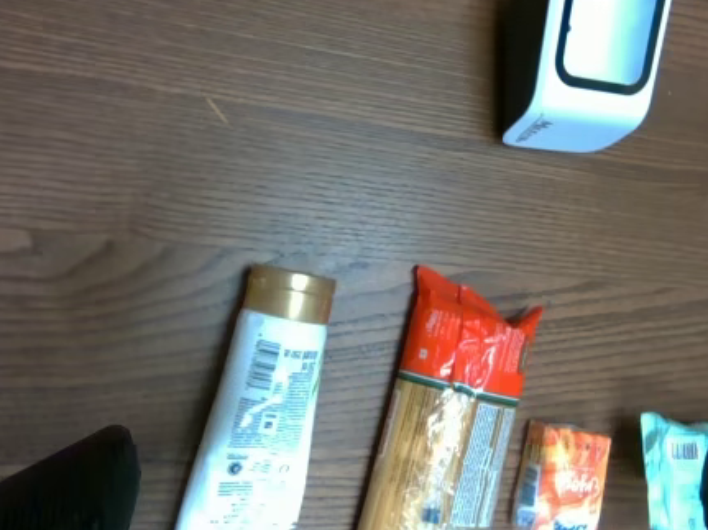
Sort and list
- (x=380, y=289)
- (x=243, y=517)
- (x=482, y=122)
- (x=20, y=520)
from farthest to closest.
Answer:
1. (x=482, y=122)
2. (x=380, y=289)
3. (x=243, y=517)
4. (x=20, y=520)

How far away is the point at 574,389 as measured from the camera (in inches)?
14.91

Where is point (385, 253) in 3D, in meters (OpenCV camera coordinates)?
(0.021, -0.007, 0.352)

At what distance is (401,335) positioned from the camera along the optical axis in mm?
351

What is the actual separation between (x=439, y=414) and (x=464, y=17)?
0.907 ft

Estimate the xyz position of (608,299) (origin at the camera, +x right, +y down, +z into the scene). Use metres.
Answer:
(0.196, 0.027, 0.391)

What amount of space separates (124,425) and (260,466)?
81mm

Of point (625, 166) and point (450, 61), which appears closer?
point (450, 61)

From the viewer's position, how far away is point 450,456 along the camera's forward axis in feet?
1.030

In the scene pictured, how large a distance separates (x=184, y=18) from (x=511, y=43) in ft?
0.712

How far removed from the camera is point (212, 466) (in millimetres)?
290

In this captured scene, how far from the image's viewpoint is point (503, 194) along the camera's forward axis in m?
0.375

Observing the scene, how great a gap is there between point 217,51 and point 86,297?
0.164 m

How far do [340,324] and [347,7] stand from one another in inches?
8.25

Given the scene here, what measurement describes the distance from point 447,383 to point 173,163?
208 mm

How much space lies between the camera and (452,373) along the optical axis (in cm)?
31.9

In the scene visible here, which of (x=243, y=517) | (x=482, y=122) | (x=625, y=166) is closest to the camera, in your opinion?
(x=243, y=517)

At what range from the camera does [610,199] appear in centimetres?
39.7

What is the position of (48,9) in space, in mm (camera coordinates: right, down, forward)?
(-169, -143, 317)

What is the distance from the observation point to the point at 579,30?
0.310 m

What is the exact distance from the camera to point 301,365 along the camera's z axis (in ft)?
0.968

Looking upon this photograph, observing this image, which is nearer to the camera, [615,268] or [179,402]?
[179,402]

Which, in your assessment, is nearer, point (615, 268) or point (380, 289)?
point (380, 289)
